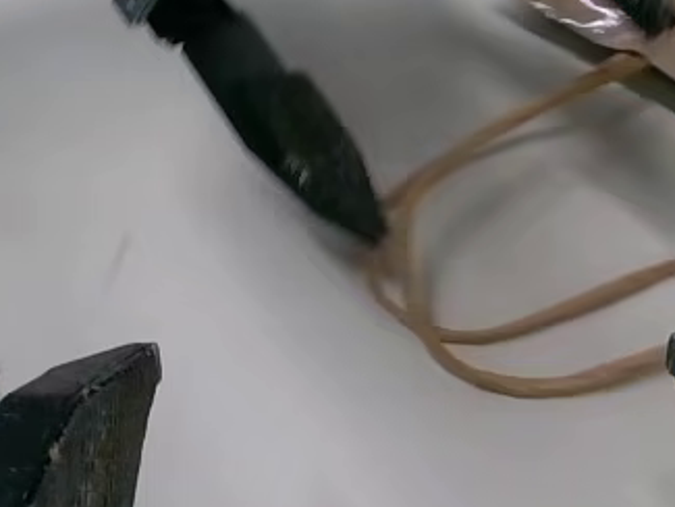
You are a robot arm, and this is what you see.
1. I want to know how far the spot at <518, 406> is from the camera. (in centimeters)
16.6 cm
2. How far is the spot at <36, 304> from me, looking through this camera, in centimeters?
21.7 cm
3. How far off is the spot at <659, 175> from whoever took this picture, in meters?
0.197 m
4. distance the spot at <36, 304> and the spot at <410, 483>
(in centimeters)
11.5 cm
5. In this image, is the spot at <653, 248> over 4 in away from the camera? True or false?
true
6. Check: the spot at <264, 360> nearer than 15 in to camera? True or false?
true
